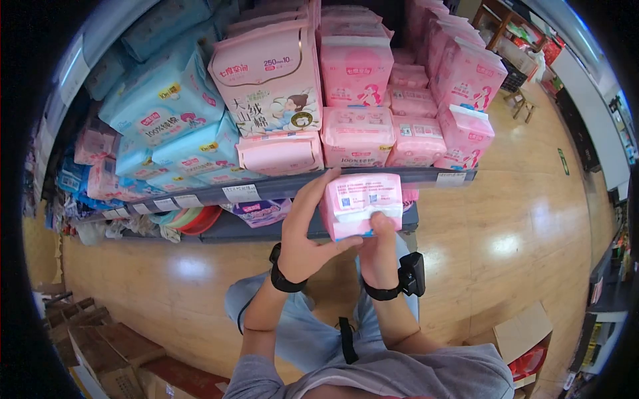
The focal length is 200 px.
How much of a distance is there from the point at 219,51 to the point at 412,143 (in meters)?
0.264

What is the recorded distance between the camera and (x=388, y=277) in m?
0.250

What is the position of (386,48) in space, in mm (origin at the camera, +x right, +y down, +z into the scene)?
(63, -191, 178)

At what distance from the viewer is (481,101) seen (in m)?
0.214

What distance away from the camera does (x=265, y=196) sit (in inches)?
14.17

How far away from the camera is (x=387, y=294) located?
0.866ft

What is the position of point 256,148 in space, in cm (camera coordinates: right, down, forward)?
(-8.9, -7.2, 21.9)

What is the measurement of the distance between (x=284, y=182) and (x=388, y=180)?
0.179 metres

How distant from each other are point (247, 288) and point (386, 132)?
423 mm

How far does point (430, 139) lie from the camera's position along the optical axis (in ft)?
0.865

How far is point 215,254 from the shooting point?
86.0 cm

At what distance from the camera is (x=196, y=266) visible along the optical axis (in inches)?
33.15

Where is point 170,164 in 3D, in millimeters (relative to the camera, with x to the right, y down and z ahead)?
(-213, -60, 200)

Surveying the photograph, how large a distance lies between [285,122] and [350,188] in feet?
0.327

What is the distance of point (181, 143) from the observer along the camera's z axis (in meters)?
0.176

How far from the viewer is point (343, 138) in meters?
0.259

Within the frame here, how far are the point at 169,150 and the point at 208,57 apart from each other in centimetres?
12.1

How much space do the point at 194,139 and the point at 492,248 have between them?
119.4 cm
